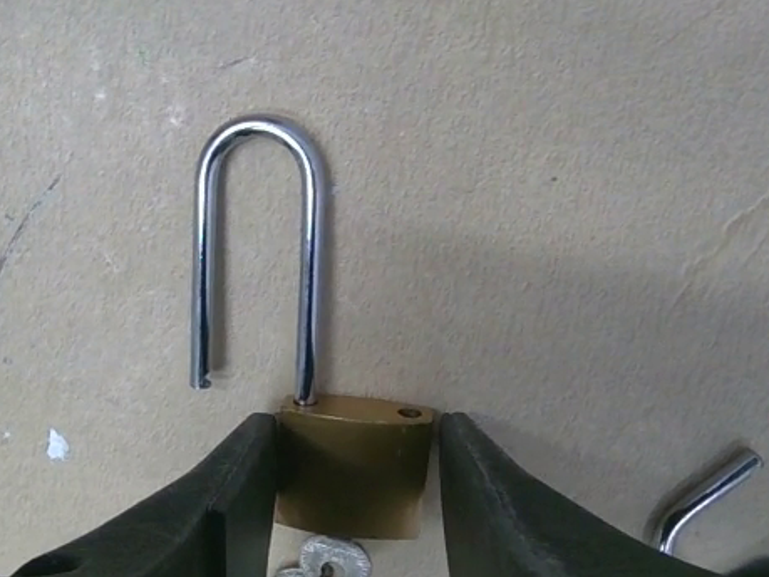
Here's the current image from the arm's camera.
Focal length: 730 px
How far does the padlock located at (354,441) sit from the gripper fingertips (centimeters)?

1.0 cm

